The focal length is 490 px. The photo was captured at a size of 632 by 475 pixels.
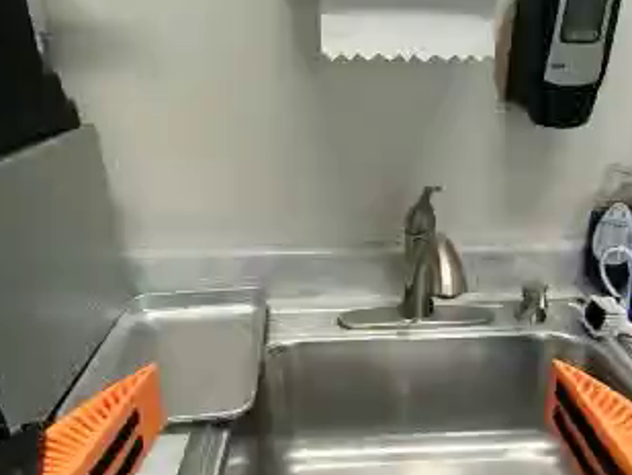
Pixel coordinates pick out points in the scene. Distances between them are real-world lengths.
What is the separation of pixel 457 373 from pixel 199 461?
427mm

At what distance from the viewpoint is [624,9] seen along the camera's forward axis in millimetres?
711

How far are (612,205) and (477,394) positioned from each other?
1.243ft

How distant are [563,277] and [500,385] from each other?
0.241 m

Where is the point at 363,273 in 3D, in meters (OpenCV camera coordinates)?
(0.085, 0.065, 0.864)

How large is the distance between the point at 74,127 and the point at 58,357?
30.8 cm

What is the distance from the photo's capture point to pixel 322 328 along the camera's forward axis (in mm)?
796

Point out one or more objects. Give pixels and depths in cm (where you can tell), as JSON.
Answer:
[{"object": "faucet", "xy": [428, 258]}, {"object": "soap dispenser", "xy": [585, 1], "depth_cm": 63.1}, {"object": "small bottle", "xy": [616, 216], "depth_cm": 75.8}, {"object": "microwave", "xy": [29, 285], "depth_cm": 56.6}, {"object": "shallow metal tray", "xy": [199, 355], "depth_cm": 72.6}]

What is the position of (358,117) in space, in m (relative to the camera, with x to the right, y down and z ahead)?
(0.070, -0.190, 0.786)

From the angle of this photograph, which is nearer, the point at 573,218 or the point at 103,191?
the point at 103,191

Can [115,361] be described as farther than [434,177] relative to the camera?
No

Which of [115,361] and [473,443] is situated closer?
[115,361]

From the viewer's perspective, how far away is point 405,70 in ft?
2.486

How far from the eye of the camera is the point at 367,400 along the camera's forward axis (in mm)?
786

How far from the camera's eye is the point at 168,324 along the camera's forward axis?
32.04 inches

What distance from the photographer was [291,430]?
31.27 inches

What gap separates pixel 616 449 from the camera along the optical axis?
123 mm

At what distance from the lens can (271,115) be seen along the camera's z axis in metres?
0.784
